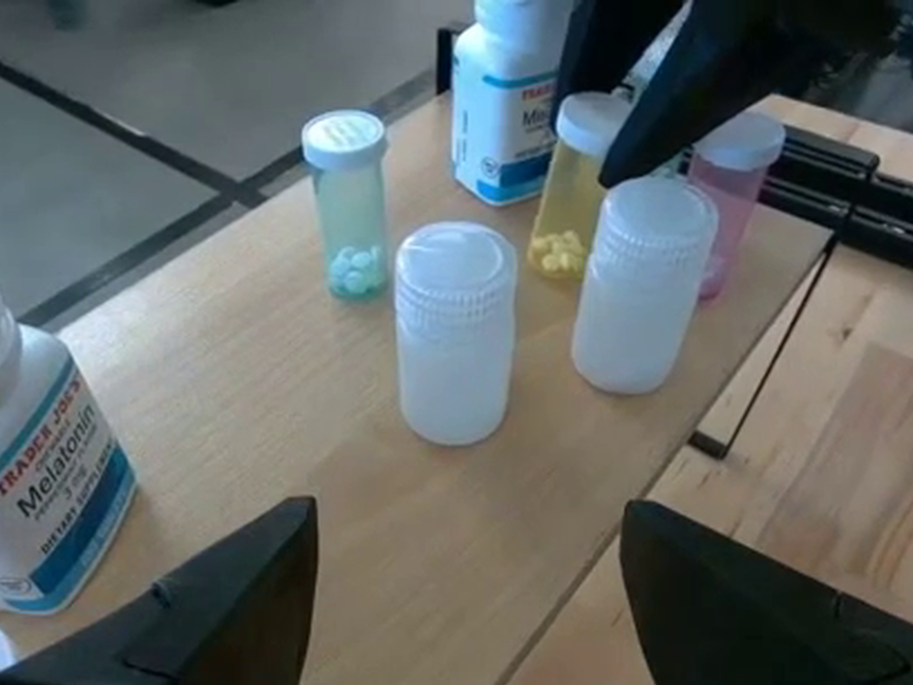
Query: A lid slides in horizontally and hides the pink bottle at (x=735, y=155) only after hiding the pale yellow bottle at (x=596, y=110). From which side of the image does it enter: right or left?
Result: left
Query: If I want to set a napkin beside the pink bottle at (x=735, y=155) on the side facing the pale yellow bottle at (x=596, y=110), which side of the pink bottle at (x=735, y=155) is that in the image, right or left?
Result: left
